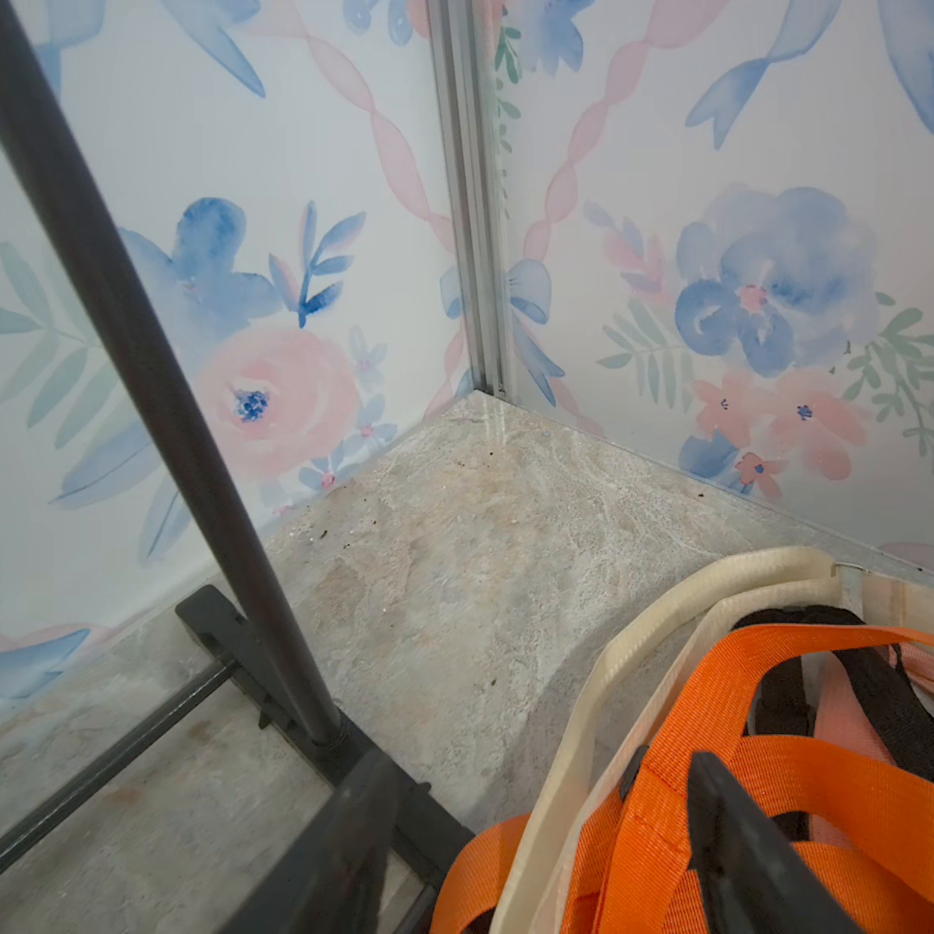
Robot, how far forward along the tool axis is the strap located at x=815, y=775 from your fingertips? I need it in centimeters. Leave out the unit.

10.5

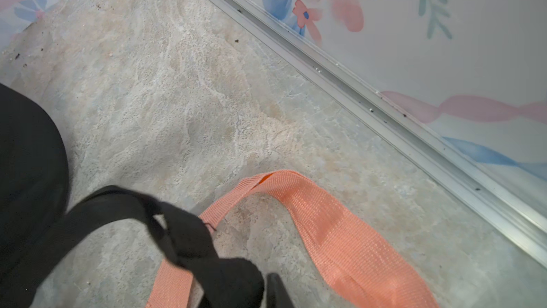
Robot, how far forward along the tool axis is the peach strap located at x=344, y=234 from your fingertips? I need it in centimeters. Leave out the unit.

6.8

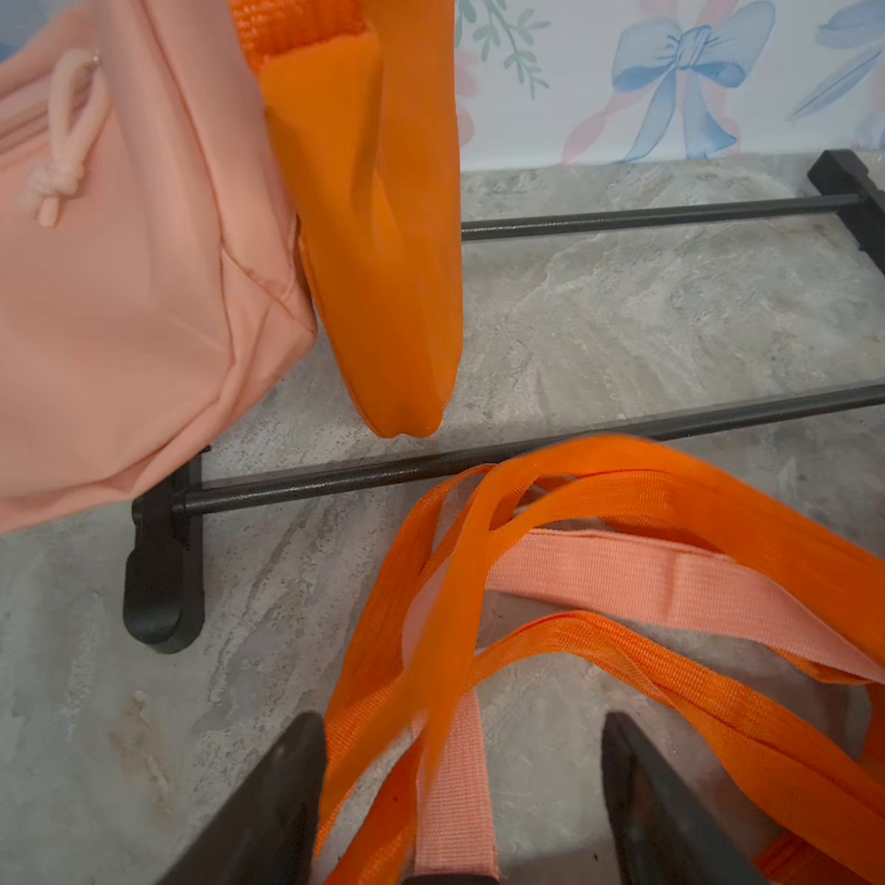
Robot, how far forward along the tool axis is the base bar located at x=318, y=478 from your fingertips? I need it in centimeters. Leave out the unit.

18.4

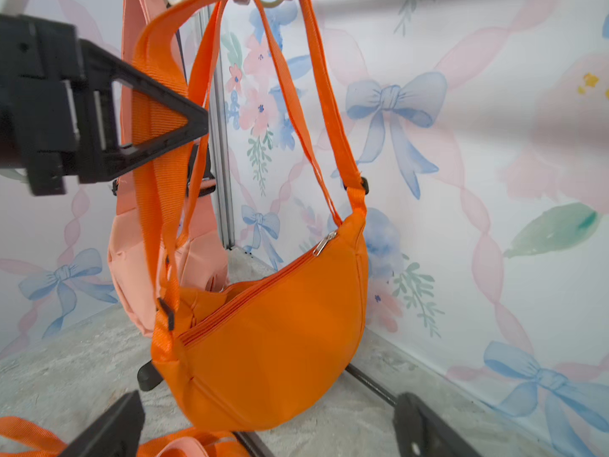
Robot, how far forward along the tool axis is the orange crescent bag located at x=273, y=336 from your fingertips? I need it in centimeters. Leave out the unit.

18.6

